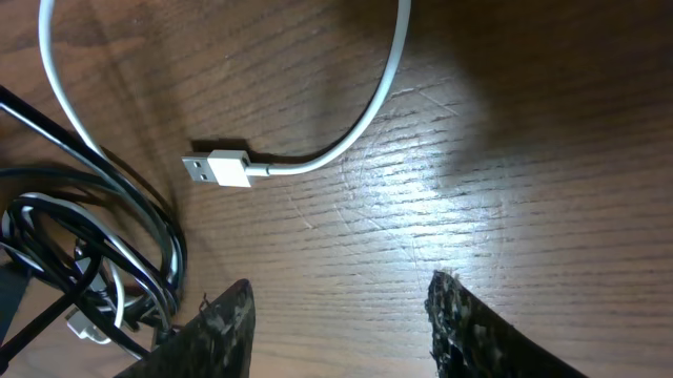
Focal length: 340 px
In the comparison between the spot at column 507, row 293 and the spot at column 598, row 67, the closer to the camera is the spot at column 598, row 67.
Going straight from the spot at column 531, row 184 to the white USB plug at pixel column 221, row 169 covers 104 mm.
Of the two, the spot at column 636, row 362 and the spot at column 480, row 150, the one nearest the camera is the spot at column 480, row 150.
Looking through the camera, the spot at column 538, row 307 is about 124 mm away.
The picture puts the spot at column 531, row 184 at a depth of 100 mm.
Measured in 3D, the distance from the spot at column 507, row 293 to the spot at column 142, row 81 is 152 mm.
The camera is separated from the spot at column 142, row 81 by 119 mm.
